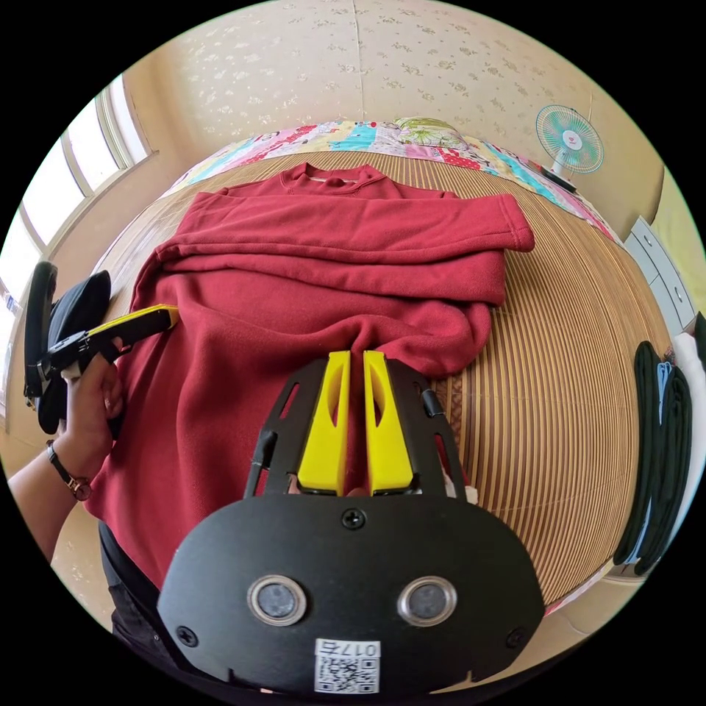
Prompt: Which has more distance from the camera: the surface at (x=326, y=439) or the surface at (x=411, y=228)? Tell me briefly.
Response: The surface at (x=411, y=228).

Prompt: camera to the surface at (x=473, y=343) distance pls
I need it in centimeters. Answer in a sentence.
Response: It's 14.4 centimetres away.

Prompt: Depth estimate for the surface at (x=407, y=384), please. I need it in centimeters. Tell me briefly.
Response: Maybe 9.5 centimetres.

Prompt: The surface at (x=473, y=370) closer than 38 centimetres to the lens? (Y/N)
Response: Y

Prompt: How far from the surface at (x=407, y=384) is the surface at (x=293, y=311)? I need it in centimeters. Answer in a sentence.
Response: It comes to 11.2 centimetres.

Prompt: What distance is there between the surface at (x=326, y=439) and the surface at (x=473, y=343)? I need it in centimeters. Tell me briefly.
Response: Approximately 13.4 centimetres.

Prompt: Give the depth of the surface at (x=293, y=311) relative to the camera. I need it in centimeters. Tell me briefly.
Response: Maybe 16.1 centimetres.

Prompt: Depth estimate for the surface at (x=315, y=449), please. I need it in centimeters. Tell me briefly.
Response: Maybe 6.9 centimetres.

